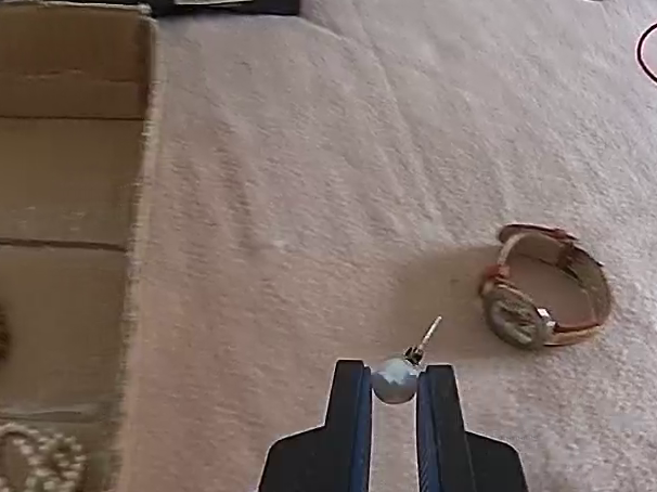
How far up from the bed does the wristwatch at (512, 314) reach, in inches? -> It stands 0.8 inches high.
